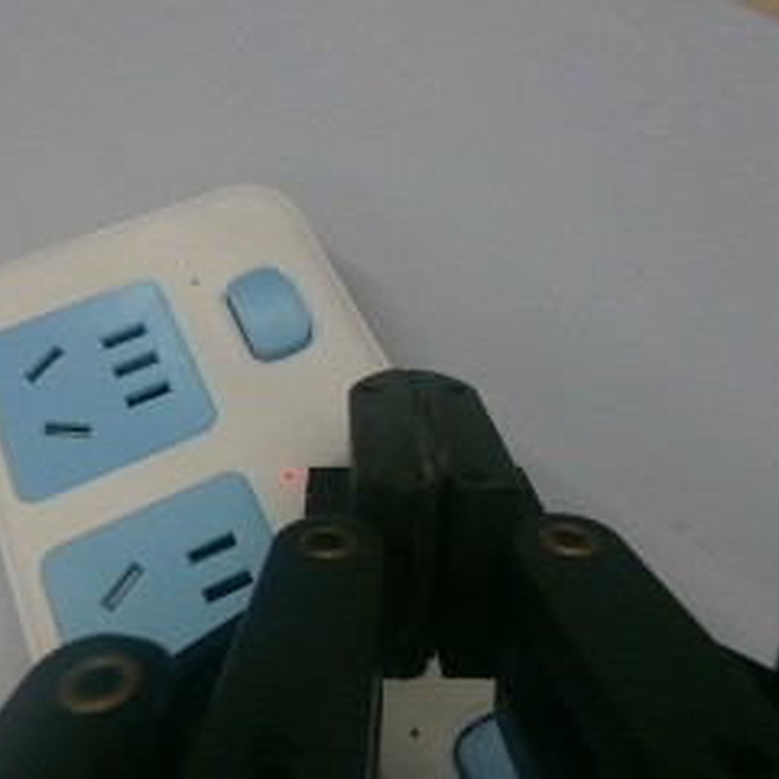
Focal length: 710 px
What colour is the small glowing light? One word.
Red
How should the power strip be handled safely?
Keep metal and moisture away from its slots, and grip it by the outer casing.
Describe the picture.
A dark robotic gripper is positioned over a cream power strip with blue sockets and switches, lying on a plain pale surface.
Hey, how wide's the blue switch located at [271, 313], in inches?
Side to side, the width of the blue switch located at [271, 313] is about 0.5 inches.
